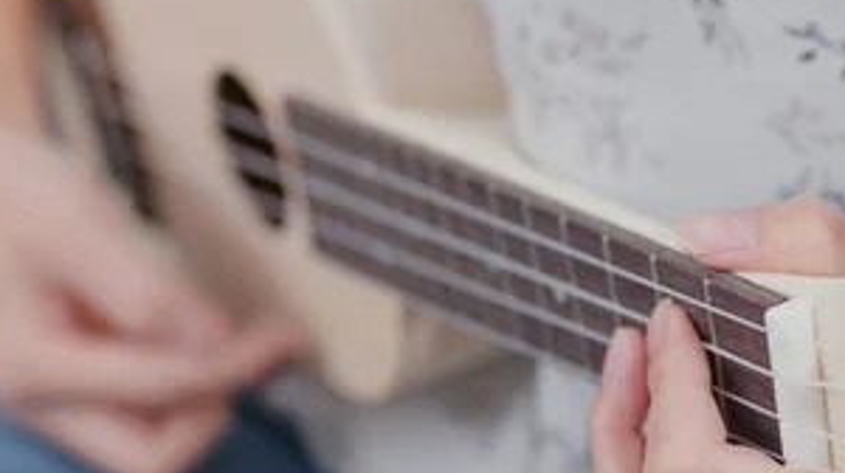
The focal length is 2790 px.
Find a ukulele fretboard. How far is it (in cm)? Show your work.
Position in the image: (519, 263)
Edge pixels: (288, 133), (767, 370)
Size in pixels = √((767 - 288)² + (370 - 133)²) = 534 px
Physical size ≈ 13.4 cm
Depth = focal length · physical size / size in pixels = 2790 · 13.4 / 534 = 70.0 cm
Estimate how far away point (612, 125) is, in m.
0.69
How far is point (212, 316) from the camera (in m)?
0.88
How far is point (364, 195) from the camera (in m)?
0.77
